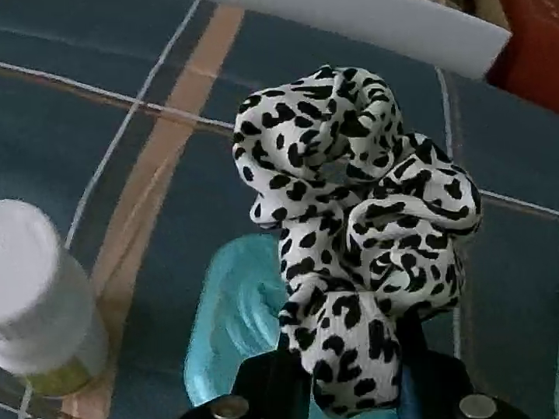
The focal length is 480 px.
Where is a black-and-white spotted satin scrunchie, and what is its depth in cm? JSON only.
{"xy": [367, 203], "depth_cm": 11.8}
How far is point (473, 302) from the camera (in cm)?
30.0
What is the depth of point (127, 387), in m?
0.21
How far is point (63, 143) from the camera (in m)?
0.27
